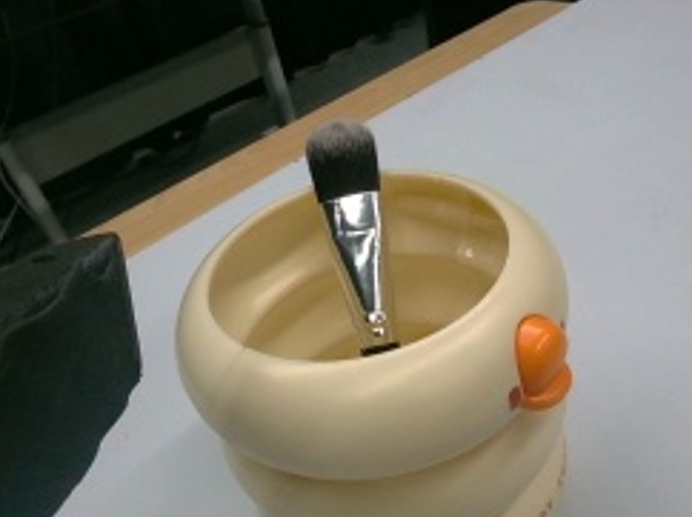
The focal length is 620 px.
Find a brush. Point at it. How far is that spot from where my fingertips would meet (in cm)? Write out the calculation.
Where the fingertips would meet: pixel (444, 297), depth ≈ 11.2 cm
Brush: pixel (341, 149), depth ≈ 18.2 cm
Ahead = object depth - fingertip depth = 18.2 - 11.2 = 7.0 cm
Right of the fingertips ≈ -2.4 cm
Down from the fingertips ≈ -4.2 cm
Total distance = sqrt(ahead^2 + right^2 + down^2) = sqrt(7.0^2 + (-2.4)^2 + (-4.2)^2) = 8.5 cm
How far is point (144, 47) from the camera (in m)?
1.727
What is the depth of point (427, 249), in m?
0.208
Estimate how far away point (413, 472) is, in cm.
13.8
